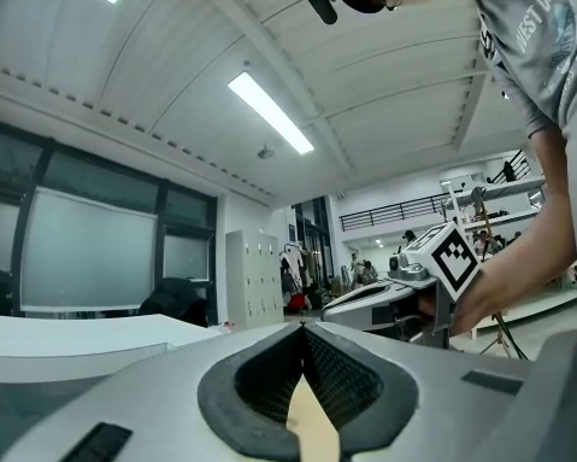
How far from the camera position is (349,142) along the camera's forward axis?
250.9cm

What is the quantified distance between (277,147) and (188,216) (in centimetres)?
183.4

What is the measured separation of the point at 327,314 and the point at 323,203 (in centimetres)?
565.0

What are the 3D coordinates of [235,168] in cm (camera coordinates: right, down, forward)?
(-91.3, -107.2, 299.9)

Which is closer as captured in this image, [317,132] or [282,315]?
[317,132]

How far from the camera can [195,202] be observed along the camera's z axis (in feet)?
10.037

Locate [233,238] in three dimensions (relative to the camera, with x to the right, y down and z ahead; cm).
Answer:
(-86.5, 11.2, 279.7)

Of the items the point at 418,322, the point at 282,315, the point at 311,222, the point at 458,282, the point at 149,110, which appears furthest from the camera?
the point at 311,222

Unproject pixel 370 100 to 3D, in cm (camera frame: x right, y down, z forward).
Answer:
(91.9, -151.2, 172.3)

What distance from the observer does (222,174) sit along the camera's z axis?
3.017m

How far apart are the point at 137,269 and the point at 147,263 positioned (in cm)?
15.6

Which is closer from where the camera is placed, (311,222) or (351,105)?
(351,105)

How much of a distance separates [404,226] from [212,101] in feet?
18.563

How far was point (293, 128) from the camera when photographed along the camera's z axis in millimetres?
1745

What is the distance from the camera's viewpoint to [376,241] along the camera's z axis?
17.033ft

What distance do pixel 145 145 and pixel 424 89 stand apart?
345.7cm

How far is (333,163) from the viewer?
3.041 meters

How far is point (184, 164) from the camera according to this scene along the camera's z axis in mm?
2430

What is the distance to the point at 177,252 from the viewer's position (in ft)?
8.317

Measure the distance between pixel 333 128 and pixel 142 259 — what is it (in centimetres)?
311.4

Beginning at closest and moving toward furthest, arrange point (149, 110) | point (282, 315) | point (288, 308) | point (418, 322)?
point (418, 322)
point (149, 110)
point (282, 315)
point (288, 308)

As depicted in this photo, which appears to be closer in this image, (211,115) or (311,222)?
(211,115)

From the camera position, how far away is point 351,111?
1914mm
